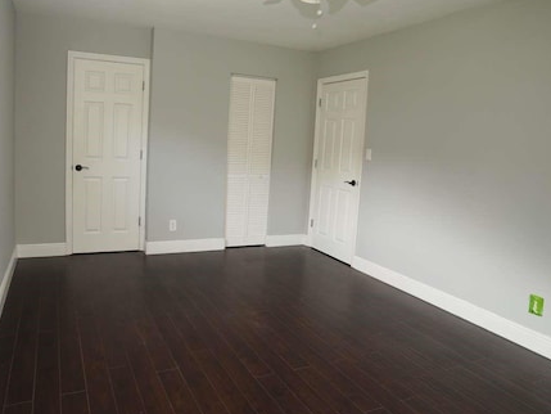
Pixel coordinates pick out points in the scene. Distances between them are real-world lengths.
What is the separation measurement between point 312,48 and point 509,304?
337cm

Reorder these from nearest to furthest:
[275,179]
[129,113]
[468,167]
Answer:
[468,167]
[129,113]
[275,179]

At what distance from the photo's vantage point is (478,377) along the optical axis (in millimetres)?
2700

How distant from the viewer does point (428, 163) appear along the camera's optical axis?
3.80 m

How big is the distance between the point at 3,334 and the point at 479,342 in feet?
10.9

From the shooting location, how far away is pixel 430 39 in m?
3.70

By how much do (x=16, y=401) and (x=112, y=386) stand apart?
1.53 feet

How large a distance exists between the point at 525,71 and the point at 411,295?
2.07 metres

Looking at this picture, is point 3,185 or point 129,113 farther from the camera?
point 129,113

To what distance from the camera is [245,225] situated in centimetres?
506

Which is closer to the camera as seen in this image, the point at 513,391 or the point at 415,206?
the point at 513,391

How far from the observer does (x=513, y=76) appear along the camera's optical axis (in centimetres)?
315

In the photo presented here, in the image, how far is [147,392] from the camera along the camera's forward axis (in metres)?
2.13

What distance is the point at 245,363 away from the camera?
2518 millimetres

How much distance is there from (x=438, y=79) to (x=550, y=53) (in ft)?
2.83

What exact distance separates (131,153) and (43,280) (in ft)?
5.30

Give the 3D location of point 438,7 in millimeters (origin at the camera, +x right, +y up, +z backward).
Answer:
(1315, 1636, -3346)

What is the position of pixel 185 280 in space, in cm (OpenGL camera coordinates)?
(-86, -69, -375)

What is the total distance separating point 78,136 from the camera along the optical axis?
4.03 meters

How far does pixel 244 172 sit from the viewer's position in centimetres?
494

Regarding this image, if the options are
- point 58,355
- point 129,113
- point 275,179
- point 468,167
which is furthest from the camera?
point 275,179

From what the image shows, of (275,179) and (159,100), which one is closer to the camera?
(159,100)

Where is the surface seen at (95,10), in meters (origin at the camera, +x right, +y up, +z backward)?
(-1.72, 1.88, -3.54)
